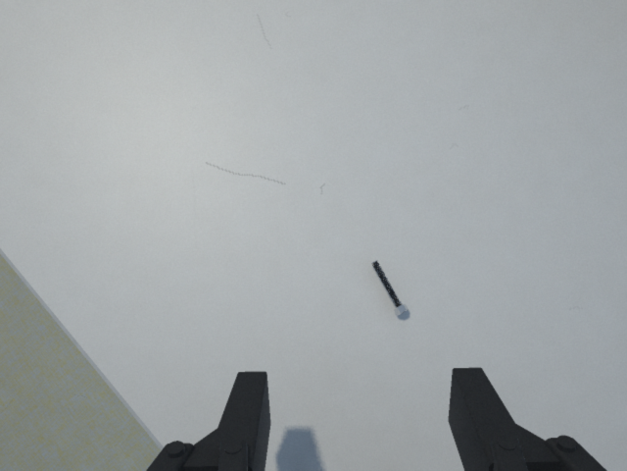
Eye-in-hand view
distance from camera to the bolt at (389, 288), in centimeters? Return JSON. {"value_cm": 20.7}
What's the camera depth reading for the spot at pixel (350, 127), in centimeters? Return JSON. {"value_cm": 22.9}
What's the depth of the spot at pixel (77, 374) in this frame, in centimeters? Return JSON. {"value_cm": 79.8}
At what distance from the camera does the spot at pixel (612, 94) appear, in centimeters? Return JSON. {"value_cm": 23.2}
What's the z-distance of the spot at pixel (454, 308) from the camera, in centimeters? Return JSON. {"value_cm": 20.9}
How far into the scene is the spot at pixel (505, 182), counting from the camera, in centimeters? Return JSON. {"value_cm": 22.2}
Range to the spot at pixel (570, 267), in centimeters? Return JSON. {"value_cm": 21.2}
